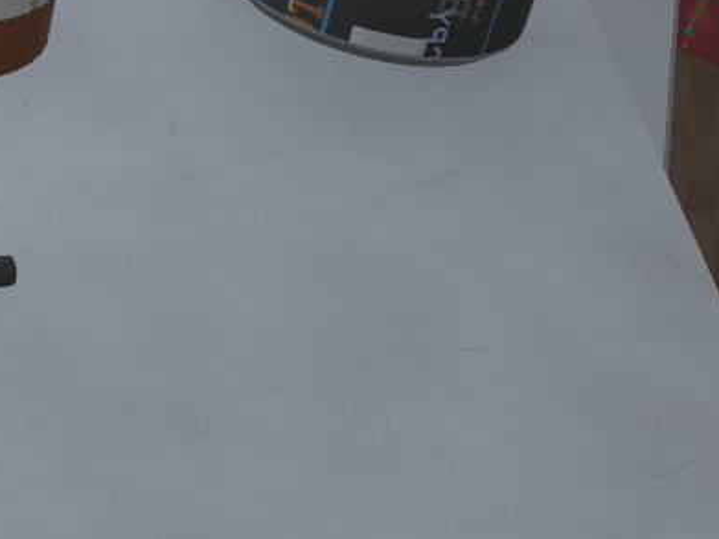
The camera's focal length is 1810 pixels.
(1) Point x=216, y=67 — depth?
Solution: 17.2 inches
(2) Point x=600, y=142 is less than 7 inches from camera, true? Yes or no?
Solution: no
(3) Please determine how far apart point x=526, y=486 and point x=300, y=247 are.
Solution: 3.0 inches
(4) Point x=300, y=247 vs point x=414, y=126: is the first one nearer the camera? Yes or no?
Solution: yes
